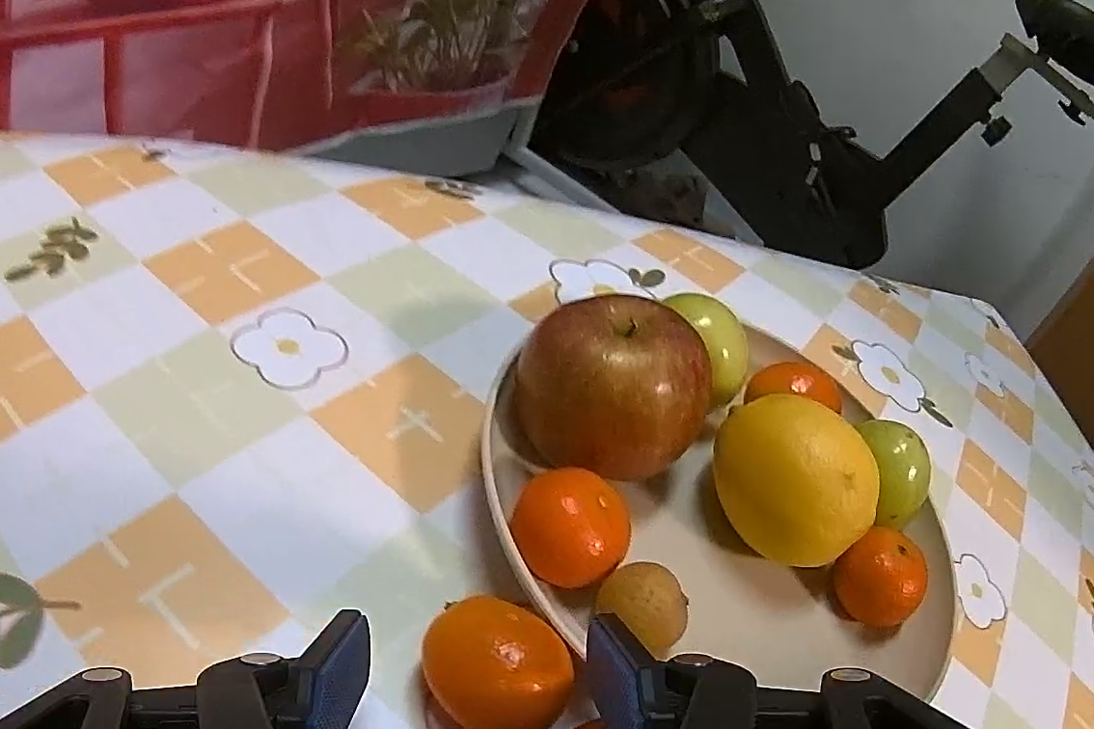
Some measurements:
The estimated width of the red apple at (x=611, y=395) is 6.5 centimetres.
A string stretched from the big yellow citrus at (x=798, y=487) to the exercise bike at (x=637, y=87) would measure 116.3 centimetres.
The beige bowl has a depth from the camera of 23.5 centimetres.
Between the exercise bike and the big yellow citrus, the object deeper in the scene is the exercise bike.
